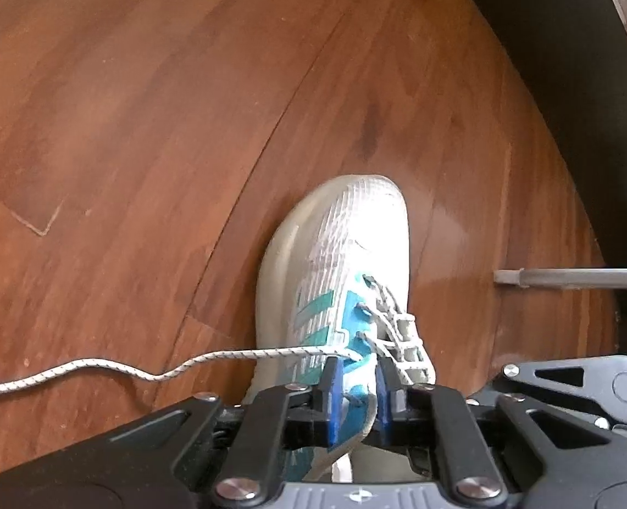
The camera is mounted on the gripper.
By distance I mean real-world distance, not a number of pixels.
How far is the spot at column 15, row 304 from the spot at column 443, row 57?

0.507 metres

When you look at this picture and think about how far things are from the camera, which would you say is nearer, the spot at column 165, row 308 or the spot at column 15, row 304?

the spot at column 15, row 304

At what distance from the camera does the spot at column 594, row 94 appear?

0.628 metres

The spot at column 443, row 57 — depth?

0.459 metres

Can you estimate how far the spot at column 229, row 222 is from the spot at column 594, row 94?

0.772 metres

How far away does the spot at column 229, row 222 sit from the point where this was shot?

0.243 metres

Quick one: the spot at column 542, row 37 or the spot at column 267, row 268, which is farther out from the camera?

the spot at column 542, row 37

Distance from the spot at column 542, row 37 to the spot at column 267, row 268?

0.681 metres

